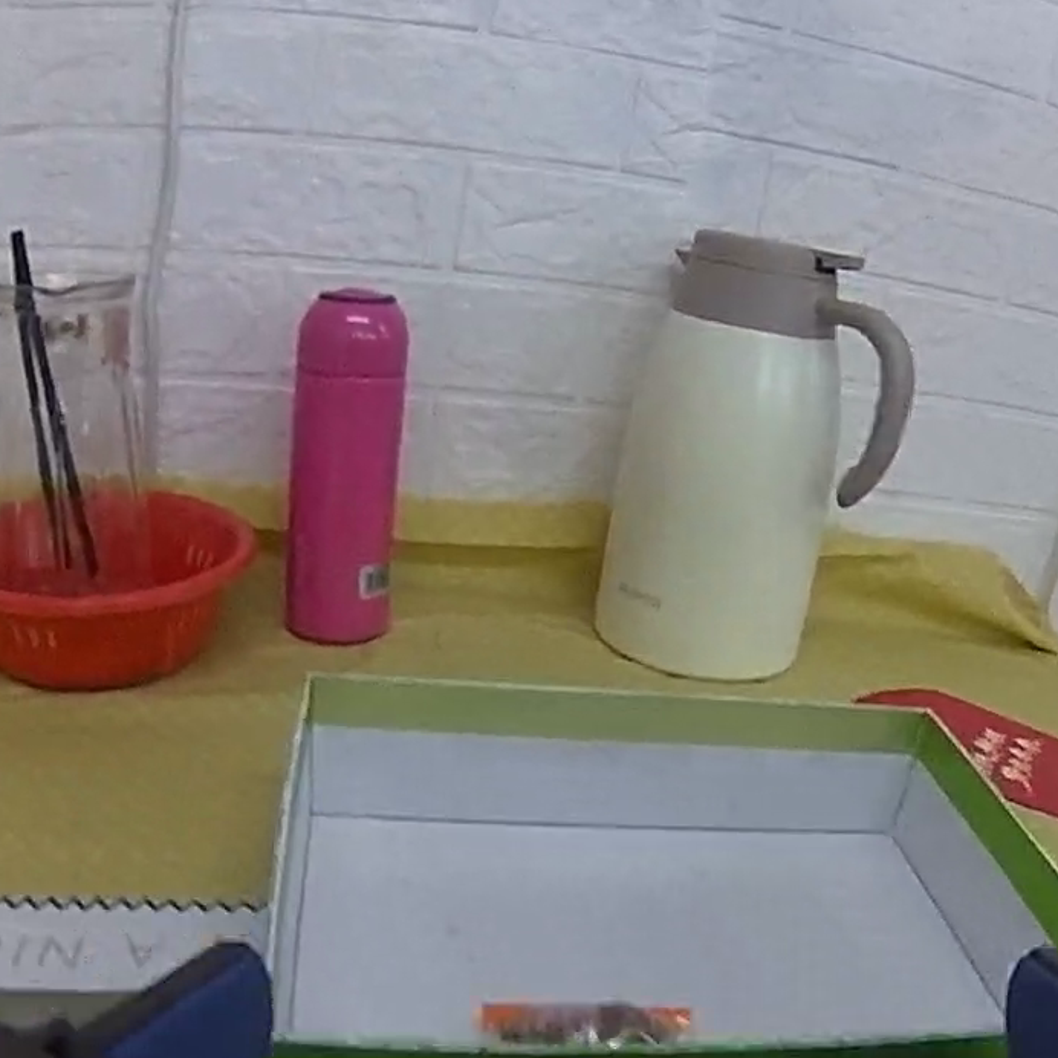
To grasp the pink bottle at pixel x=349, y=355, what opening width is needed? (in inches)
2.4
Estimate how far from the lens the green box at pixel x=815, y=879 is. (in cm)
49.4
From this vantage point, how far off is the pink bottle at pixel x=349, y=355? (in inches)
22.5
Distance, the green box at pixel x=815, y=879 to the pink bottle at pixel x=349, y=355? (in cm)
35.7
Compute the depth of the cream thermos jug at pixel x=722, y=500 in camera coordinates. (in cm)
63.4
